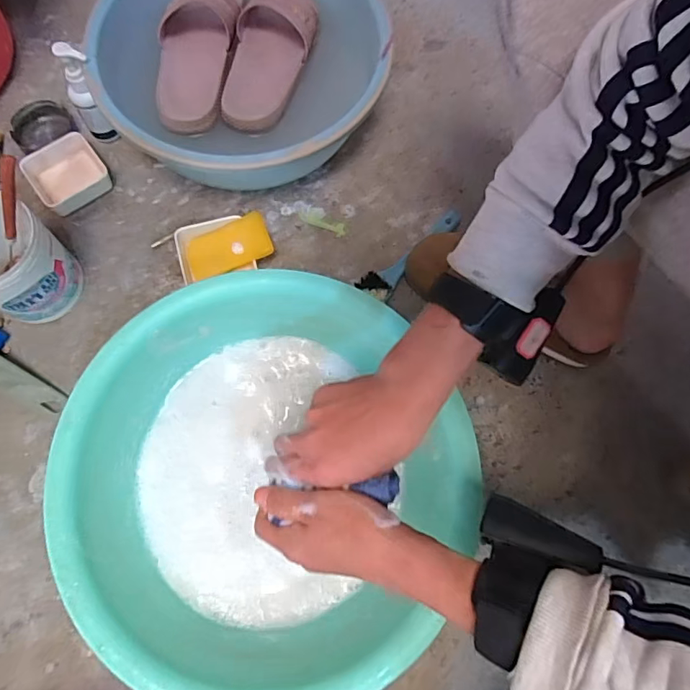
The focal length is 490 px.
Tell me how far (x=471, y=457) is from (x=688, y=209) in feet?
0.811

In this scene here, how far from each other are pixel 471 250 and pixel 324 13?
21.27 inches

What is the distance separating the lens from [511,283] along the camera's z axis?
1.011 feet

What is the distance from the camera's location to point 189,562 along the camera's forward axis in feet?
1.608

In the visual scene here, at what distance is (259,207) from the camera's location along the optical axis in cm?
64.8

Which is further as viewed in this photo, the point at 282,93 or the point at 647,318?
the point at 647,318

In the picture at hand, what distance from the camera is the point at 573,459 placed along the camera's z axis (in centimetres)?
59.2

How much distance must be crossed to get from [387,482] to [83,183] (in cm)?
57.2

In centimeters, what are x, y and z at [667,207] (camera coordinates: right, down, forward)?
(22.2, -9.7, 35.5)

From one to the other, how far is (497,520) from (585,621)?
0.081 m

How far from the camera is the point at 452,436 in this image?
0.465m

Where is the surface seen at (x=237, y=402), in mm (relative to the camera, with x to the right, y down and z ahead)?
(-120, 63, 543)

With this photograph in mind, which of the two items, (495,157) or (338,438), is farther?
(495,157)

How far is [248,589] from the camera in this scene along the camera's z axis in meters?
0.489

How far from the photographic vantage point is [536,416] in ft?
1.973

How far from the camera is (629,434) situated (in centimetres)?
61.0

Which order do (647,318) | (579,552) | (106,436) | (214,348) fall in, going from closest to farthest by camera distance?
(579,552) → (106,436) → (214,348) → (647,318)

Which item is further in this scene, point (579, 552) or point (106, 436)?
point (106, 436)

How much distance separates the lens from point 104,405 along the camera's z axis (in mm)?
459

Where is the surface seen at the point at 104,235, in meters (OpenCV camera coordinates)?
(-0.315, -0.144, 0.619)

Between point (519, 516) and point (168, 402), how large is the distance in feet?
1.221

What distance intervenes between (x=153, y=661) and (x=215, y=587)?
0.091m

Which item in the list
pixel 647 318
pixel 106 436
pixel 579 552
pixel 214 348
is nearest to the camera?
pixel 579 552
